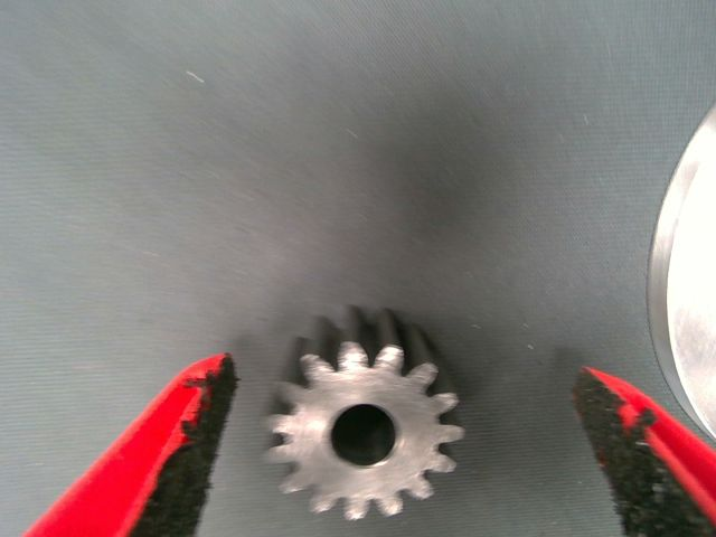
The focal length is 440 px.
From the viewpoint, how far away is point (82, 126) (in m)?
0.096

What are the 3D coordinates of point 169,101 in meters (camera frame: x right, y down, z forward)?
(-0.043, -0.038, 0.095)

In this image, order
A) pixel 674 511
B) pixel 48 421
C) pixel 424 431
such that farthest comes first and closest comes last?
pixel 48 421
pixel 424 431
pixel 674 511

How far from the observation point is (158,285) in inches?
4.10

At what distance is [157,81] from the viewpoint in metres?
0.094

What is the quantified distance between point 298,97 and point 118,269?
0.058 metres

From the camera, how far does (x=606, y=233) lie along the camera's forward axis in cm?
10.6

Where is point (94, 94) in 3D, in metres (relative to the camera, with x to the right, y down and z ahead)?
(-0.059, -0.039, 0.094)

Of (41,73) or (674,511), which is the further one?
(41,73)

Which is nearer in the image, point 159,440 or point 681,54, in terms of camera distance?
point 159,440

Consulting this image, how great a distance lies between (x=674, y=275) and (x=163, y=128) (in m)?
0.123

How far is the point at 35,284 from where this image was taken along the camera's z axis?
0.103m

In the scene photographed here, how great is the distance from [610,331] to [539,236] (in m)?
0.032

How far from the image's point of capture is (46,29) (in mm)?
91

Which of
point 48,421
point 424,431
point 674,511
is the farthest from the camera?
point 48,421

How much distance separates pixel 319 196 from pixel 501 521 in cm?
10.5

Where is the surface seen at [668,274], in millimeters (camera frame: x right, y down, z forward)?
(73, 0, 103)

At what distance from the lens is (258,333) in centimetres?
10.8

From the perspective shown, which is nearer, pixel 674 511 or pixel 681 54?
pixel 674 511

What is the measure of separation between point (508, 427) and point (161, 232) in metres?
0.102

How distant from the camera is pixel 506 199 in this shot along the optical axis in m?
0.103

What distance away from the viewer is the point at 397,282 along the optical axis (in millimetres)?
106

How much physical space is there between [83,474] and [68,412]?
1.9cm
